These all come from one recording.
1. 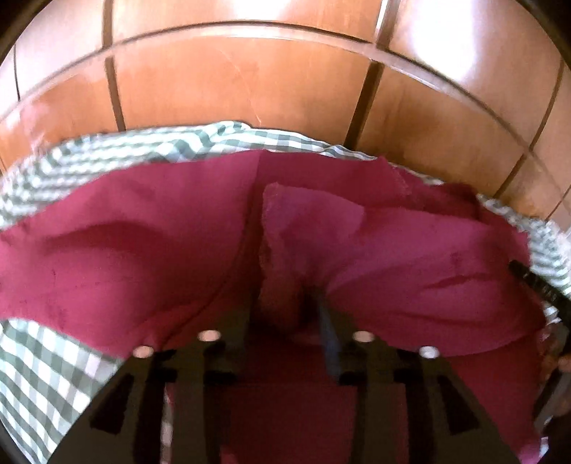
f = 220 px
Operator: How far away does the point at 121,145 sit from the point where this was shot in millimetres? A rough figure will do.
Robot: Maybe 227 mm.
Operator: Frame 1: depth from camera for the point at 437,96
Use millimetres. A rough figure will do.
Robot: About 226 mm from the camera.
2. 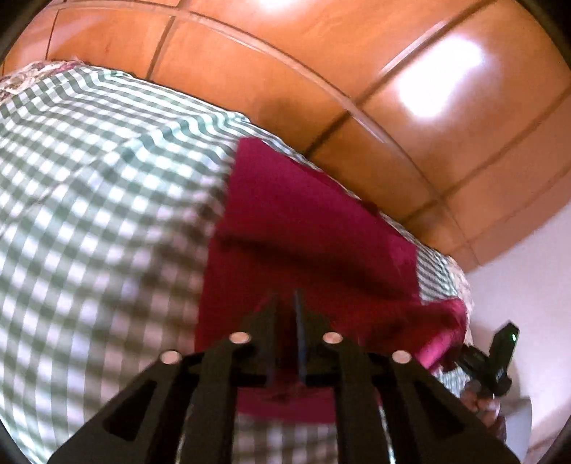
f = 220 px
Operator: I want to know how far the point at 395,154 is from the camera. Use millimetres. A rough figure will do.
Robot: It's about 459 mm away.
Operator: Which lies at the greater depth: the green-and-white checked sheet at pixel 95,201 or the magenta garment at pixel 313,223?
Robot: The magenta garment.
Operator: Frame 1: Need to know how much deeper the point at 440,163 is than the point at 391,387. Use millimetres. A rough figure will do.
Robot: Around 264 mm deeper.
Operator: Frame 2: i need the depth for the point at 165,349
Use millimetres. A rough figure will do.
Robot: 138 mm or so.
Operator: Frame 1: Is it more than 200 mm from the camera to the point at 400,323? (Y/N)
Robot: N
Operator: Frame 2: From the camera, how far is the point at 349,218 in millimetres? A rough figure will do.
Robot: Looks like 337 mm.
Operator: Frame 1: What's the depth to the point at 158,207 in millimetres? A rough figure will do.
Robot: 133 mm or so.
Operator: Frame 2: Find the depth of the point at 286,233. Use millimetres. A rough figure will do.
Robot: I'd say 260 mm.
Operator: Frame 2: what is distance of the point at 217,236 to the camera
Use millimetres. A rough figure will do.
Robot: The depth is 219 mm.
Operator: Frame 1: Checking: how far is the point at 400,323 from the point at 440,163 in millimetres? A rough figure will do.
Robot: The distance is about 339 mm.
